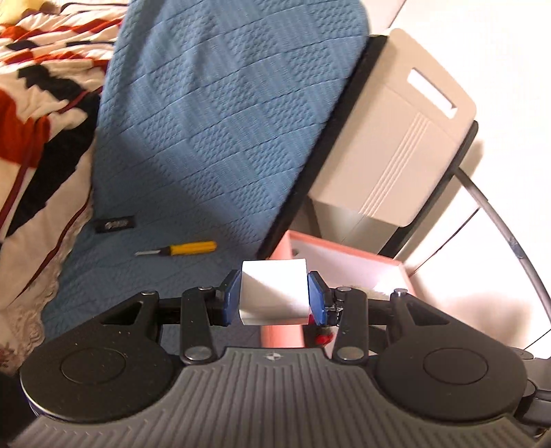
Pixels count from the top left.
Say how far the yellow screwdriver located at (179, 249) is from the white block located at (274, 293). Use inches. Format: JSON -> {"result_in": 14.2}
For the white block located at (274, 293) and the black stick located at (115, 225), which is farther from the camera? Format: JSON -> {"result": "black stick"}
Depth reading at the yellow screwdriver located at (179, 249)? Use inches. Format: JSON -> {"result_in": 17.7}
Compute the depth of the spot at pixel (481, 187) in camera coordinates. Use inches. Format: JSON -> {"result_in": 19.9}
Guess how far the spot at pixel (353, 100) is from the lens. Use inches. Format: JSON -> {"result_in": 13.7}
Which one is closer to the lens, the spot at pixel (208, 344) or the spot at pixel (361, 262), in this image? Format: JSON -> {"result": "spot at pixel (208, 344)"}
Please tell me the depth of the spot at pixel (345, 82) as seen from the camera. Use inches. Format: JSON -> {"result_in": 13.2}
